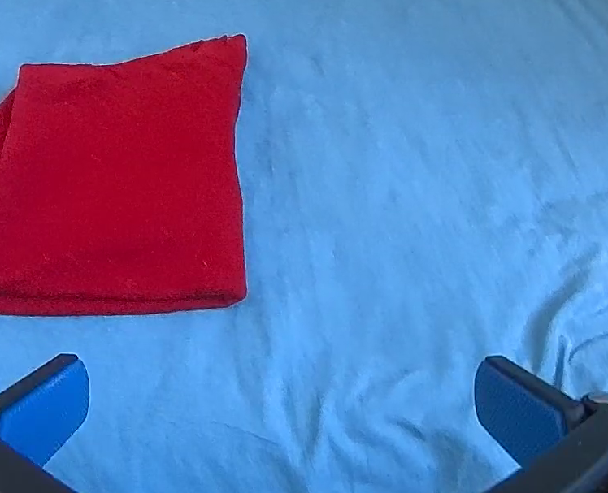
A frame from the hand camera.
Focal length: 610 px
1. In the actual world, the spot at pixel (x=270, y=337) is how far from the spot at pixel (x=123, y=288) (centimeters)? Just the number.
9.6
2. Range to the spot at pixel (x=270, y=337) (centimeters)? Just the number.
35.6
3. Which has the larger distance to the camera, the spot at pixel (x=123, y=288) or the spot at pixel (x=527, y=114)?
spot at pixel (x=527, y=114)
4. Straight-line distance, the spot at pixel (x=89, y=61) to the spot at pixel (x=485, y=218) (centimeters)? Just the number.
41.7
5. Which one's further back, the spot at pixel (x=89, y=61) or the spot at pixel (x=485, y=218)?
spot at pixel (x=89, y=61)
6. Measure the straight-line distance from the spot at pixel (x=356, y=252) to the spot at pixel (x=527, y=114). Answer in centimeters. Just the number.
25.5
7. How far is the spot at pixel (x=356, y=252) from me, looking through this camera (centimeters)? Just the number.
40.9
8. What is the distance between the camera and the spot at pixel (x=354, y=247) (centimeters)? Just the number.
41.1
